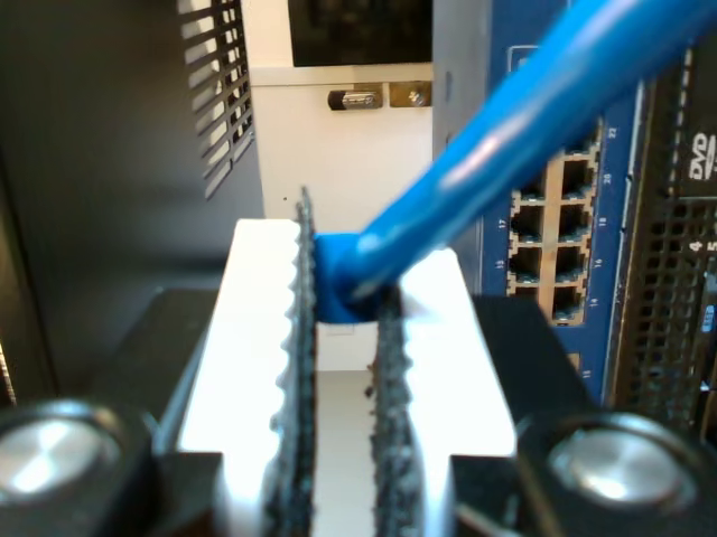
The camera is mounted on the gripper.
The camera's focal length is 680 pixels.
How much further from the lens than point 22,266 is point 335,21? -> With point 22,266 set to zero depth, point 335,21 sits at 2.37 metres.
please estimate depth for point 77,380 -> The camera is separated from point 77,380 by 0.28 metres.
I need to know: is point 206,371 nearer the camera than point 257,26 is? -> yes
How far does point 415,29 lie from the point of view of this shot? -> As far as I can tell, point 415,29 is 2.62 metres from the camera.
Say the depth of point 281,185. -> Relative to the camera, point 281,185 sits at a depth of 2.89 metres.
